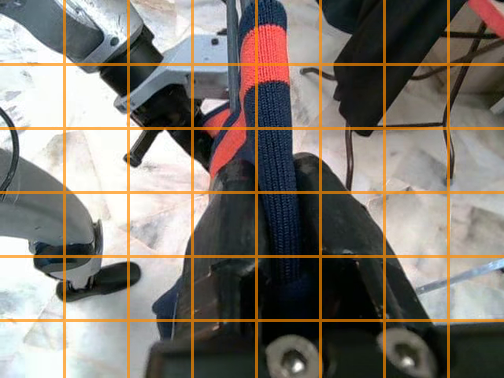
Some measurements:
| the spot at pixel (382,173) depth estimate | 115.5cm |
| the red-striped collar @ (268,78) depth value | 7.1cm |
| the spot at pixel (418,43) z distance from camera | 53.9cm |
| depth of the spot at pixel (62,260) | 45.5cm |
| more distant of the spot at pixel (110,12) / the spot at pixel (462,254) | the spot at pixel (462,254) |
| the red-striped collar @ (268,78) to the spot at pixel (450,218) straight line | 127.2cm |
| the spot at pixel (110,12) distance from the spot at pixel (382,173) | 110.1cm |
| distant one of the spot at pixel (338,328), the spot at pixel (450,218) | the spot at pixel (450,218) |
